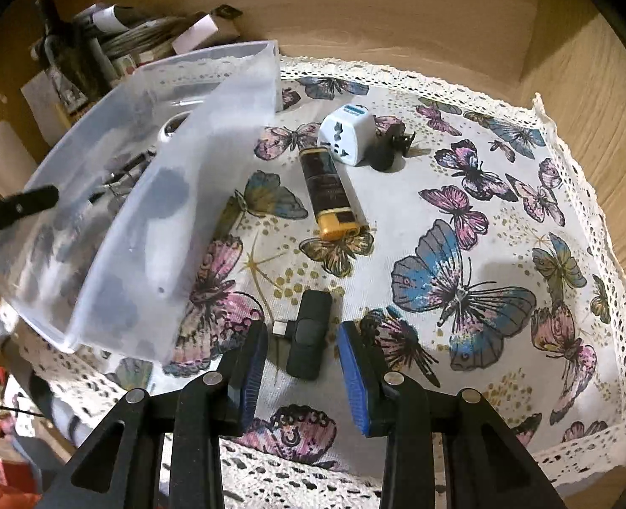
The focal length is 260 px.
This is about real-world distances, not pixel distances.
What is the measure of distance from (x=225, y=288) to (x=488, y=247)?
0.170 meters

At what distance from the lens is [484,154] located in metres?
0.200

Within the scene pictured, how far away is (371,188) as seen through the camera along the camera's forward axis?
0.174 m

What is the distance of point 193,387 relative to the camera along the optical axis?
66 mm

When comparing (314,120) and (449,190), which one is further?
(314,120)

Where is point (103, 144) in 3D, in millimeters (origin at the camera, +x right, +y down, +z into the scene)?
(-236, -130, 206)

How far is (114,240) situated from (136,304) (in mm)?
31

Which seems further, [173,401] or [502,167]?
[502,167]

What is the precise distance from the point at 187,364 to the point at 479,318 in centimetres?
16.2

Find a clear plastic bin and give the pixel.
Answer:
(198, 155)

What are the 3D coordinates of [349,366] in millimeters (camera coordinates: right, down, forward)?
(14, 41, 89)

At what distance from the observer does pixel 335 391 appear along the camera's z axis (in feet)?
0.358

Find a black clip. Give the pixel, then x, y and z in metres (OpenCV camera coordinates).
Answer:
(390, 149), at (0.059, -0.079, 0.180)

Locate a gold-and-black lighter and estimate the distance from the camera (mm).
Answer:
(329, 193), 160 mm

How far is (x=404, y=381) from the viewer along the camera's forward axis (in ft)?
0.238

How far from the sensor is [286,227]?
0.512 feet

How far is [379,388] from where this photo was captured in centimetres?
7.2

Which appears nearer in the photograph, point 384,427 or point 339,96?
point 384,427

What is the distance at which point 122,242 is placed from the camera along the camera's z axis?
2.96 inches

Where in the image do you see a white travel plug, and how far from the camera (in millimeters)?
(348, 132), 164 millimeters

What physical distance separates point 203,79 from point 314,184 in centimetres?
24.7

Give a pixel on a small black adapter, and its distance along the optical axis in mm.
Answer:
(310,339), 118 mm
